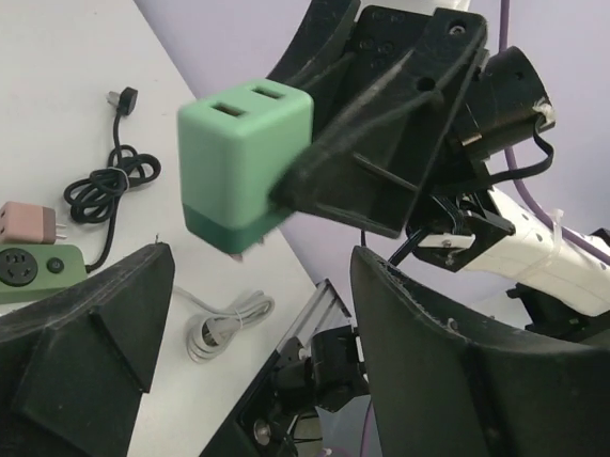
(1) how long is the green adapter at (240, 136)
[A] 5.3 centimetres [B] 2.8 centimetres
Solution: A
